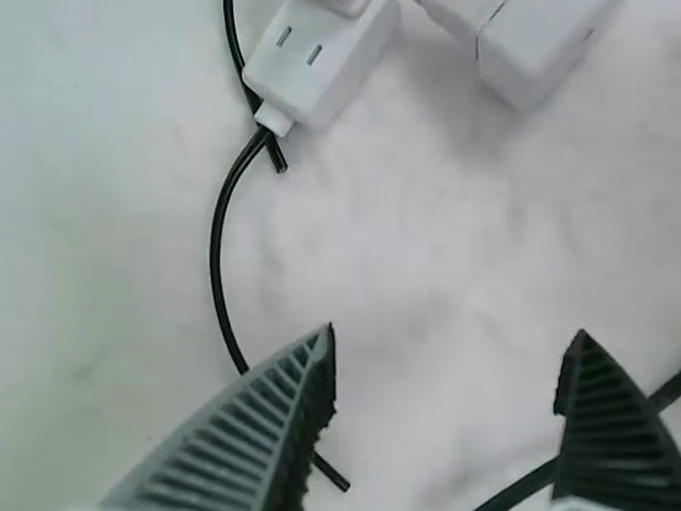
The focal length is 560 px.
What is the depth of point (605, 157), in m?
0.16
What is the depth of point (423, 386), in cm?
16.9
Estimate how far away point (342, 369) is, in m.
0.17
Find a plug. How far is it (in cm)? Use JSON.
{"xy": [323, 42], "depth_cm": 16.3}
